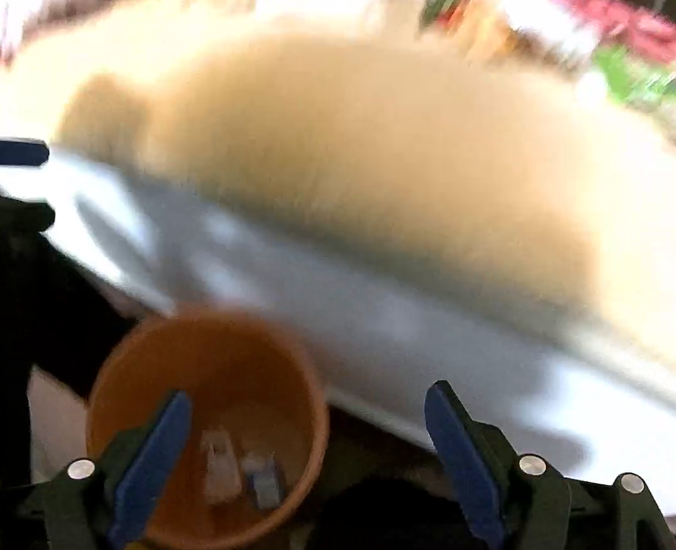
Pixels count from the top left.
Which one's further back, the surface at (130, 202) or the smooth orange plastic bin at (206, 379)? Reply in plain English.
The smooth orange plastic bin at (206, 379) is more distant.

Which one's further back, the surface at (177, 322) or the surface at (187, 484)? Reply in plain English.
The surface at (187, 484) is more distant.

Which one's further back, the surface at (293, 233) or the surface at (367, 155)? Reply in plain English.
The surface at (293, 233) is more distant.

